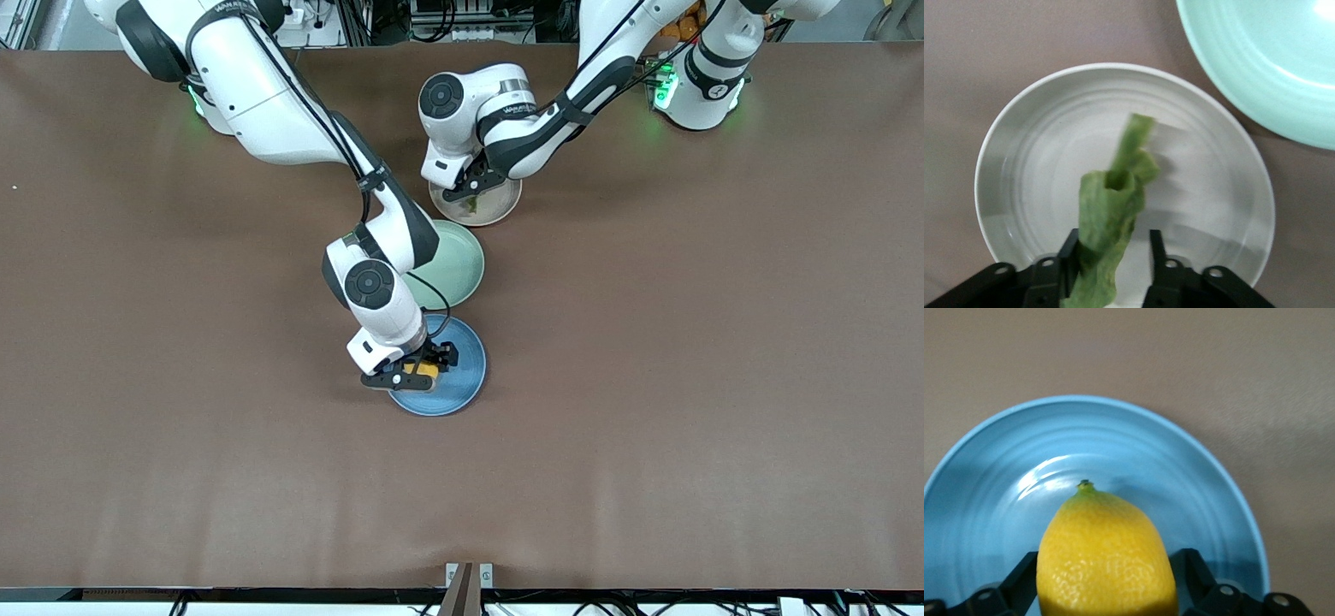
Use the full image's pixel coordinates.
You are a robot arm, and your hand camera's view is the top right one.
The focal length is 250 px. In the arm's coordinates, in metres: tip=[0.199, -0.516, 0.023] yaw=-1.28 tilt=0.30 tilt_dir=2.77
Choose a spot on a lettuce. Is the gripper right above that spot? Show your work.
Lettuce: at (1113, 218)
Going straight down, the gripper lands at: (1115, 250)
Gap right in the picture: about 0.005 m
Gap up in the picture: about 0.038 m
Picture right, in the arm's axes = (cos(yaw), sin(yaw)) = (cos(-1.28), sin(-1.28)) = (0.287, -0.958)
Picture up, in the arm's axes = (-sin(yaw), cos(yaw)) = (0.958, 0.287)
Move = gap right * picture right + gap up * picture up = 0.005 * (0.287, -0.958) + 0.038 * (0.958, 0.287) = (0.038, 0.006) m
Target = tip + move = (0.199, -0.516) + (0.038, 0.006) = (0.237, -0.510) m
Distance to move = sqrt(0.038^2 + 0.006^2) = 0.038 m
Lined up (within 0.02 m)? 0.038 >= 0.02, so no
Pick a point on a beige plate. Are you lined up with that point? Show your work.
Beige plate: at (1040, 167)
Going straight down, the gripper lands at: (1115, 250)
Gap right in the picture: about -0.057 m
Gap up in the picture: about 0.050 m
Picture right, in the arm's axes = (cos(yaw), sin(yaw)) = (cos(-1.28), sin(-1.28)) = (0.287, -0.958)
Picture up, in the arm's axes = (-sin(yaw), cos(yaw)) = (0.958, 0.287)
Move = gap right * picture right + gap up * picture up = -0.057 * (0.287, -0.958) + 0.050 * (0.958, 0.287) = (0.032, 0.069) m
Target = tip + move = (0.199, -0.516) + (0.032, 0.069) = (0.231, -0.447) m
Distance to move = sqrt(0.032^2 + 0.069^2) = 0.076 m
Lined up (within 0.02 m)? 0.076 >= 0.02, so no
